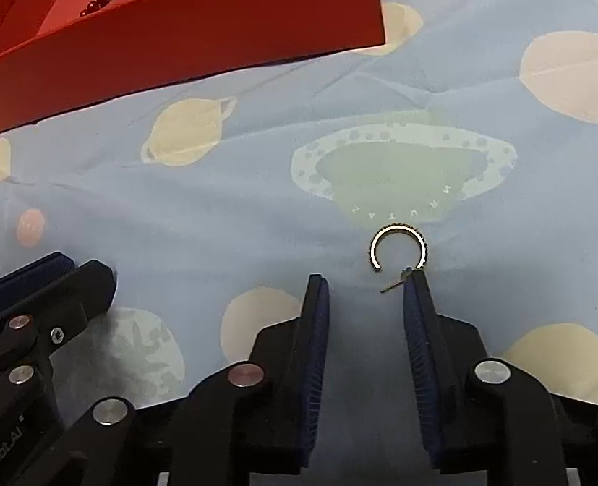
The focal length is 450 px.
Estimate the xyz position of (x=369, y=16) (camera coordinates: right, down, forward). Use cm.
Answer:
(2.4, -8.2, 14.7)

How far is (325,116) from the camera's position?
156 mm

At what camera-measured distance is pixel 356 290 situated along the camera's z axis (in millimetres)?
132

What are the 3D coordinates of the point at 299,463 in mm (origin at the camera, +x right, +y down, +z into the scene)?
(-1, 40, 74)

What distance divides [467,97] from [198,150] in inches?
4.01

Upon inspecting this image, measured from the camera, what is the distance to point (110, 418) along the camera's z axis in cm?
7.5

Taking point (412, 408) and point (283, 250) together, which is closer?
point (412, 408)

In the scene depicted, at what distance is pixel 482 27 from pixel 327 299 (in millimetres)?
119

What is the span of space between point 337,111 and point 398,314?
2.95 inches

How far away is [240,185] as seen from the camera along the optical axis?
15.7cm

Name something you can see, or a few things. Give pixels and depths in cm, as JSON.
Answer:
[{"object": "studded earring", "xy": [398, 249], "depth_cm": 13.2}]

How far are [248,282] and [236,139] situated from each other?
2.18 inches

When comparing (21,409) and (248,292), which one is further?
(248,292)

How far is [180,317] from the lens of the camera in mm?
146

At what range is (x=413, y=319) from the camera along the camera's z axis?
0.348 ft

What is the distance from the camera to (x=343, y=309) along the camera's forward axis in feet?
0.430

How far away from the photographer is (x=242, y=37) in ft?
0.522

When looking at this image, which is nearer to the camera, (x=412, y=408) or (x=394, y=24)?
(x=412, y=408)
